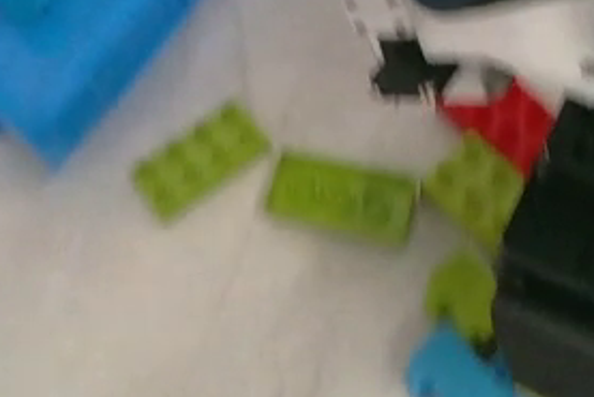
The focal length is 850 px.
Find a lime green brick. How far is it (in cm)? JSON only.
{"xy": [477, 187], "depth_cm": 35.7}
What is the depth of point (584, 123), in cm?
22.1
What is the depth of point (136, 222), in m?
0.400
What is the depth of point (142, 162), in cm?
40.5
